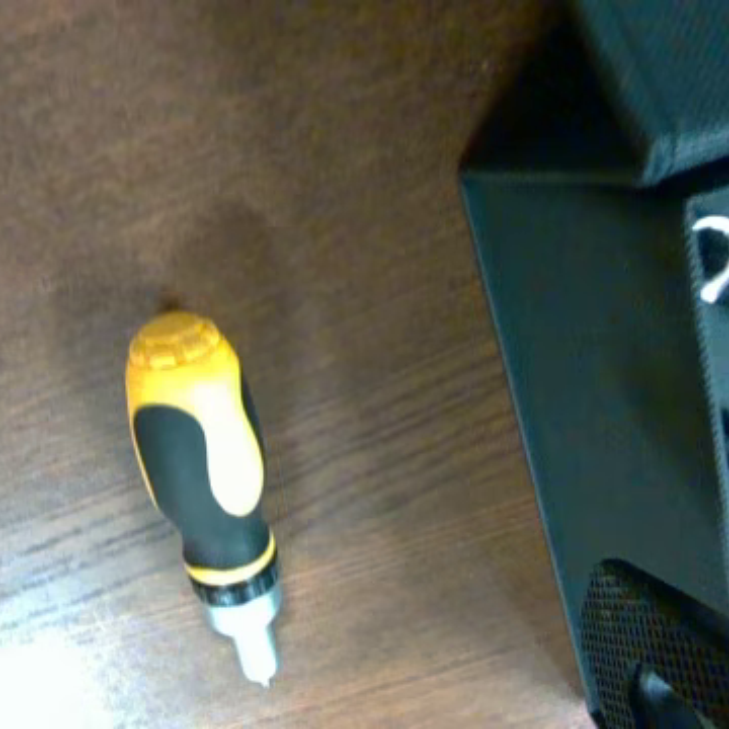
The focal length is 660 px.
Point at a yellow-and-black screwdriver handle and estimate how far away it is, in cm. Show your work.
Location: (197, 436)
Opposite edges: (143, 472), (261, 442)
Apparent span = sqrt((261 - 143)^2 + (472 - 442)^2) = 122 px
Actual span: about 2.8 cm
Distance from the camera = focal length * actual span / apparent span = 660 * 2.8 / 122 = 15.1 cm
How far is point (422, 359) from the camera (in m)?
0.173
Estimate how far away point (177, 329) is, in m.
0.146
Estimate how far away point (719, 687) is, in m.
0.068
